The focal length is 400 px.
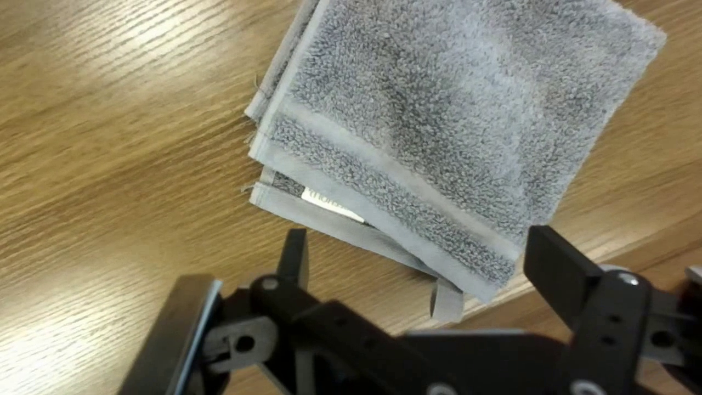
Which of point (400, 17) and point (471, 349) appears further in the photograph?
point (400, 17)

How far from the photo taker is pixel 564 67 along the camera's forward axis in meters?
0.226

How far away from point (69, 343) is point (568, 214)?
0.326m

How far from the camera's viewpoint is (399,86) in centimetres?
22.3

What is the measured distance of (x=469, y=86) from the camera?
223 millimetres

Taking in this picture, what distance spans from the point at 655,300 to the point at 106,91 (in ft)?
0.850

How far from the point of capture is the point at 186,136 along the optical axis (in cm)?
22.8

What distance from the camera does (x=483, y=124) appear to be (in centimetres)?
22.6

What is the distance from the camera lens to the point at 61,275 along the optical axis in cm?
24.7

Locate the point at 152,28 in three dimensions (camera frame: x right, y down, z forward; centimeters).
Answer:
(-10.5, -8.9, 21.2)

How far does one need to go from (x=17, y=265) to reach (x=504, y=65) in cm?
31.0

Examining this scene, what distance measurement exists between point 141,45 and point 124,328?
0.172 m

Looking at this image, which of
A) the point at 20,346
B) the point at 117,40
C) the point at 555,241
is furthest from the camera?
the point at 20,346

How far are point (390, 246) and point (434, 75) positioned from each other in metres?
0.102

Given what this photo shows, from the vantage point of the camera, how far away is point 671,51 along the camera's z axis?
9.05 inches

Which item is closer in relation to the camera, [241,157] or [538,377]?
[538,377]

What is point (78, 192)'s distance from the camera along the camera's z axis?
233 mm

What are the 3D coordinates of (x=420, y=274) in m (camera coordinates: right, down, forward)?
(0.044, 0.049, 0.259)

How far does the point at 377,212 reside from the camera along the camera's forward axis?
0.235 metres

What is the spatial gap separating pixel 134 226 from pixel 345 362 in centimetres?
20.6

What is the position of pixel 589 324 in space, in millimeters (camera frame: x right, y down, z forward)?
(53, 28, 90)

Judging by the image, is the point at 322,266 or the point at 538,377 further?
the point at 322,266

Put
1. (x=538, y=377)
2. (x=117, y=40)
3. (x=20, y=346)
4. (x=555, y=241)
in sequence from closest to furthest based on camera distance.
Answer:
(x=538, y=377) < (x=555, y=241) < (x=117, y=40) < (x=20, y=346)
